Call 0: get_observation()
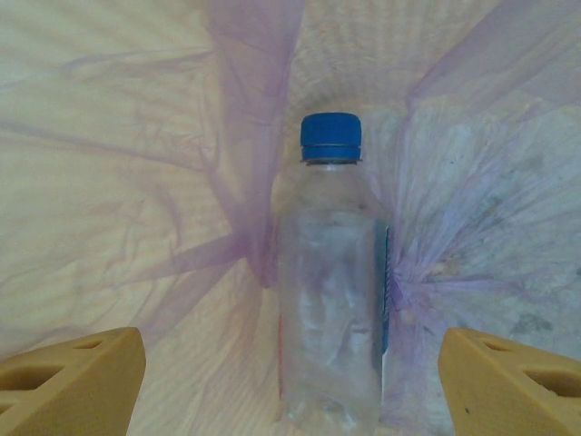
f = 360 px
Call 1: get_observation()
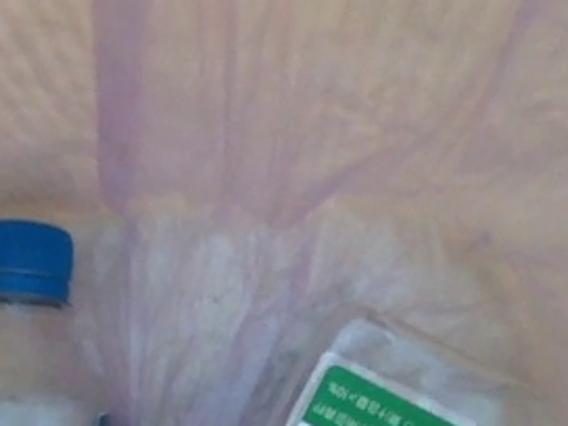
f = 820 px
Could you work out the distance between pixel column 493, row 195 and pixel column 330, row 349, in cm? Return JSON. {"estimate_cm": 7}
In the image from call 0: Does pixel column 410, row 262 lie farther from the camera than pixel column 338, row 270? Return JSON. {"estimate": true}
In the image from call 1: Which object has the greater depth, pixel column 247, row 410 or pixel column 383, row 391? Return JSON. {"estimate": "pixel column 247, row 410"}
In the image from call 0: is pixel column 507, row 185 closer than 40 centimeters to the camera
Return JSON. {"estimate": true}
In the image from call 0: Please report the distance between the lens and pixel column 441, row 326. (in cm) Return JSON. {"estimate_cm": 21}
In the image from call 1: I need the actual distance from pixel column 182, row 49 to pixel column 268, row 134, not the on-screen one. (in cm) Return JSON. {"estimate_cm": 5}
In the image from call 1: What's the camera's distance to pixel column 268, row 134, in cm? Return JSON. {"estimate_cm": 20}
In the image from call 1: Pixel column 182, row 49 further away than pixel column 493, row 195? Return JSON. {"estimate": false}
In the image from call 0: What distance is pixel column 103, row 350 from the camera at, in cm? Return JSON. {"estimate_cm": 8}
